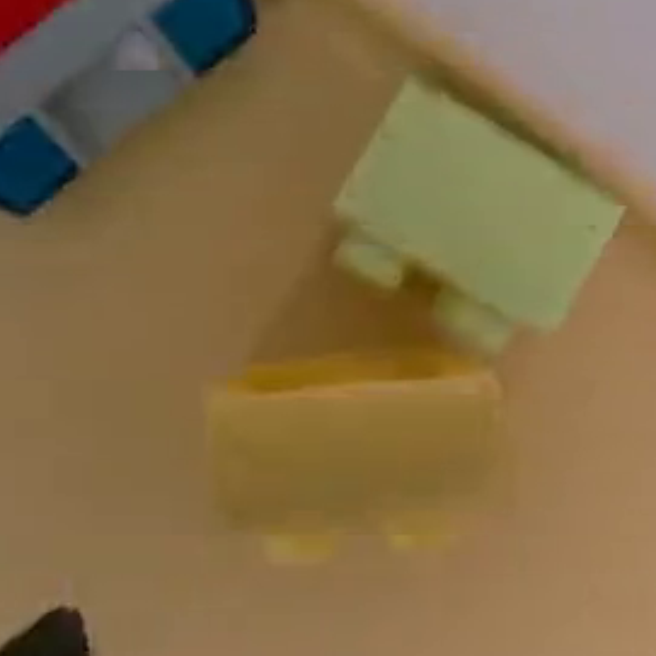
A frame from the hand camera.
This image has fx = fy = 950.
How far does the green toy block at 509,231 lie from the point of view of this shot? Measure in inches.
4.7 in.
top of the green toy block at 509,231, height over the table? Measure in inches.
It reaches 1.4 in.
